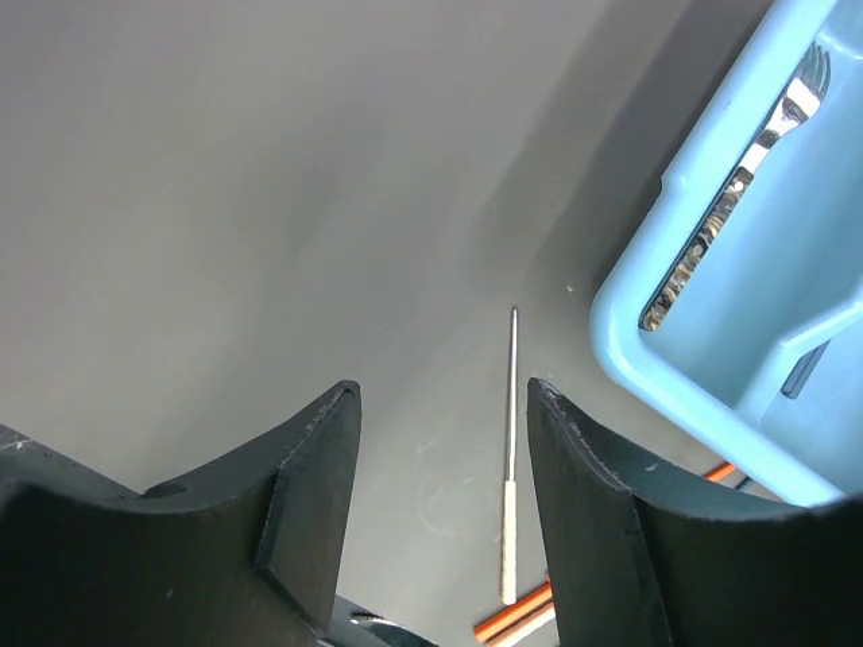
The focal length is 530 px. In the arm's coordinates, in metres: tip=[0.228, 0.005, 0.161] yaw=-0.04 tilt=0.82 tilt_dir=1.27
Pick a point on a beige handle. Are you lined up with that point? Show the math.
Beige handle: pixel (507, 539)
Going straight down, the gripper lands at: (374, 337)
Gap right in the picture ≈ 0.080 m
Gap up in the picture ≈ -0.129 m
Picture right, in the arm's axes = (cos(yaw), sin(yaw)) = (cos(-0.04), sin(-0.04)) = (0.999, -0.040)
Picture up, in the arm's axes = (-sin(yaw), cos(yaw)) = (0.040, 0.999)
Move = gap right · picture right + gap up · picture up = 0.080 · (0.999, -0.040) + (-0.129) · (0.040, 0.999) = (0.075, -0.132) m
Target = tip + move = (0.228, 0.005) + (0.075, -0.132) = (0.303, -0.127) m
Length of the move = √(0.075² + (-0.132)²) = 0.152 m
Lined up (within 0.02 m)? 0.152 ≥ 0.02, so no
